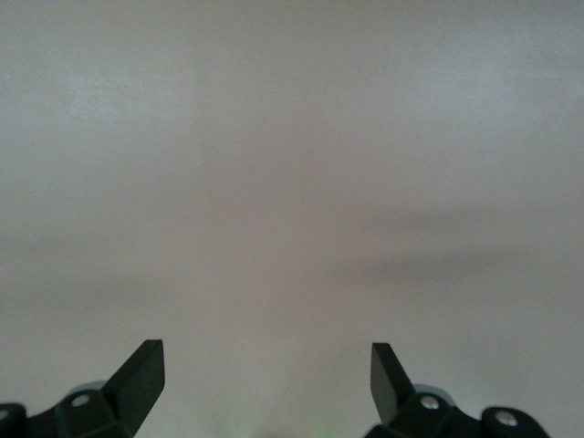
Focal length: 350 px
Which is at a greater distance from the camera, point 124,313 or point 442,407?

point 124,313

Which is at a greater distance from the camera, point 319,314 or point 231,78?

point 319,314

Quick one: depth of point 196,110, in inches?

19.9 inches

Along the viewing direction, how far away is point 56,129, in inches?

19.8 inches

